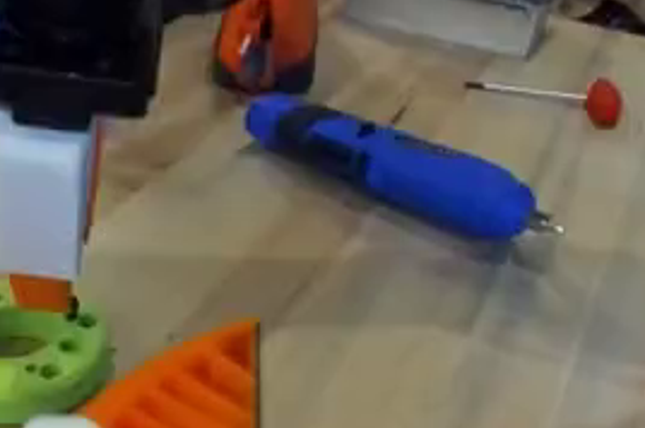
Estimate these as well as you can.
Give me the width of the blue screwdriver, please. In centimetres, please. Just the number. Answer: 4.5
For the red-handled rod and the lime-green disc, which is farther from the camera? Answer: red-handled rod
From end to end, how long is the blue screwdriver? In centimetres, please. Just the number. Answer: 22.0
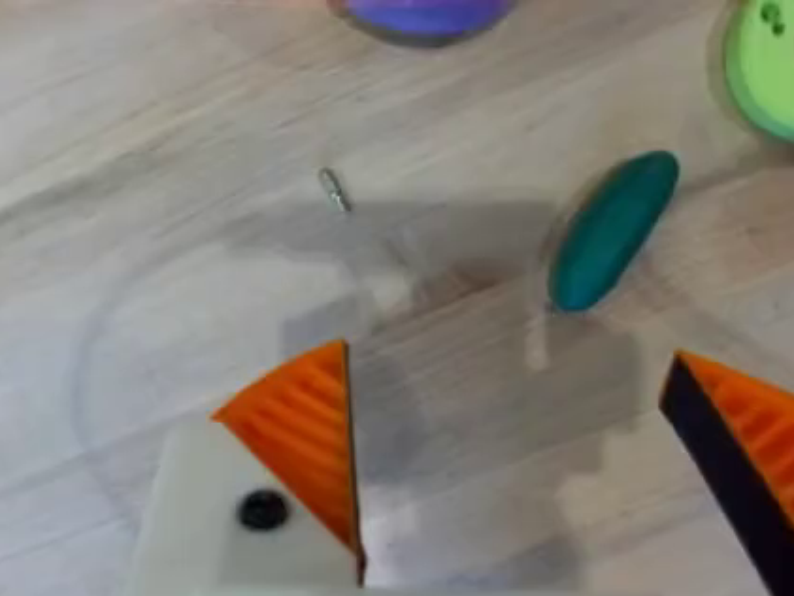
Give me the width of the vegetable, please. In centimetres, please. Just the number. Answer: 3.4
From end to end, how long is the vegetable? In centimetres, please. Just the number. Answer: 9.0
